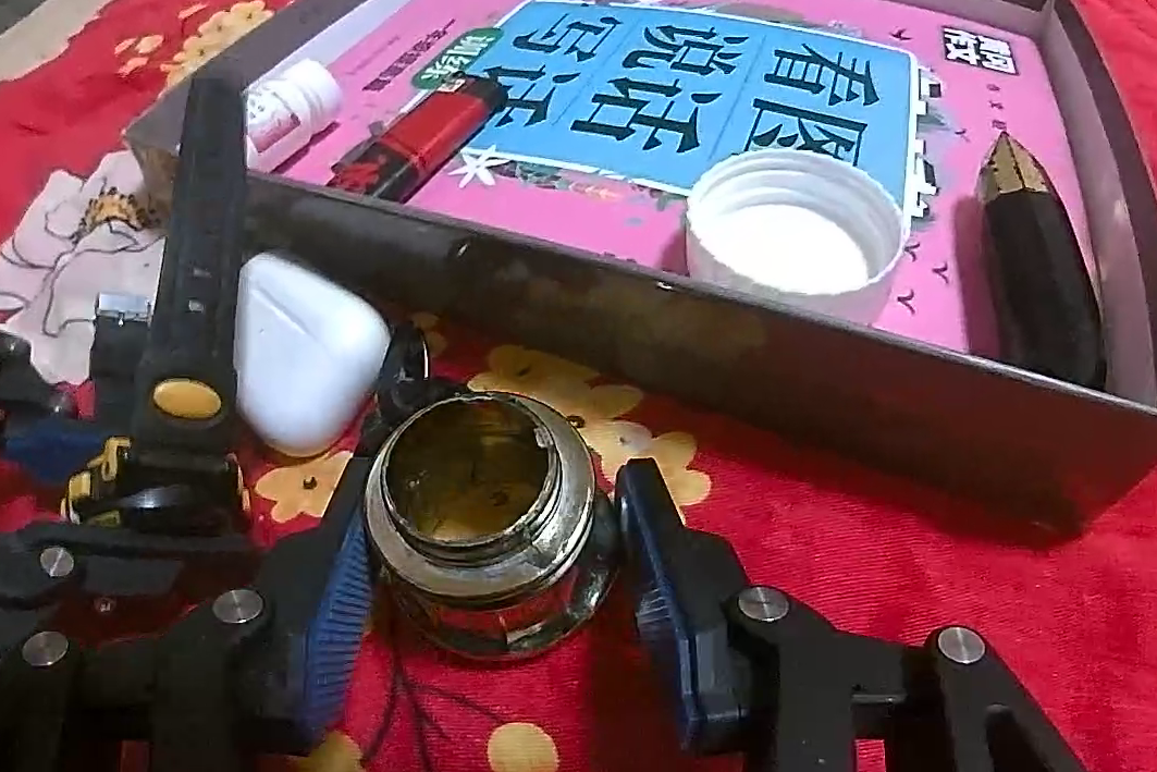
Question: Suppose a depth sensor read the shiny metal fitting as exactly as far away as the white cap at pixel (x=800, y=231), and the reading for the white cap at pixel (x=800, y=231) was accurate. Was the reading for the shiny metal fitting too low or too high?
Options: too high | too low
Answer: too high

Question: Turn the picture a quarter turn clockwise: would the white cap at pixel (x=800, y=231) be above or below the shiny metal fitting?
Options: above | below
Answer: below

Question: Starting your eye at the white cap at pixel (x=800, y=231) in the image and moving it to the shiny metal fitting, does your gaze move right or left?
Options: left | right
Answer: left

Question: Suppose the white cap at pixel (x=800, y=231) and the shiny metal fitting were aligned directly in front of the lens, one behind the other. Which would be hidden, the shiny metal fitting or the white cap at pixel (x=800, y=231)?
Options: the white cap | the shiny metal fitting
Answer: the white cap

